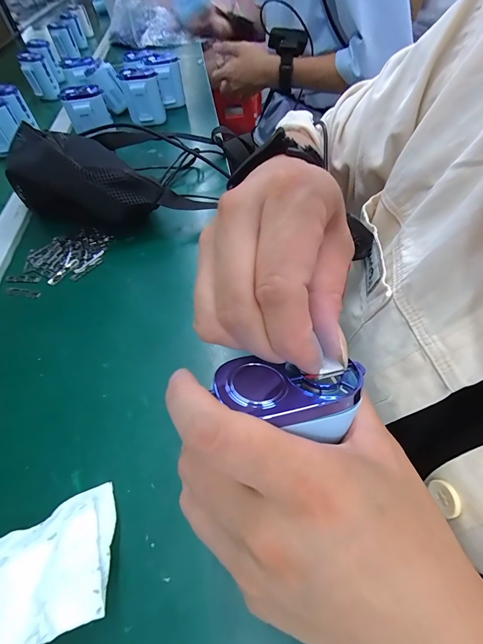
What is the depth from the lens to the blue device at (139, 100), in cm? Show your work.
Edge pixels: (135, 68), (149, 125)
Actual size across the view ~ 11.2 cm
Size in the image = sqrt((149 - 135)**2 + (125 - 68)**2) = 59 px
Focal length ~ 300 px
Distance = focal length * actual size / size in the image = 300 * 11.2 / 59 = 56.9 cm
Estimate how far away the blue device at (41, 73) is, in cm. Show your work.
Edge pixels: (24, 51), (53, 101)
Actual size across the view ~ 14.0 cm
Size in the image = sqrt((53 - 24)**2 + (101 - 51)**2) = 58 px
Distance = focal length * actual size / size in the image = 300 * 14.0 / 58 = 72.4 cm
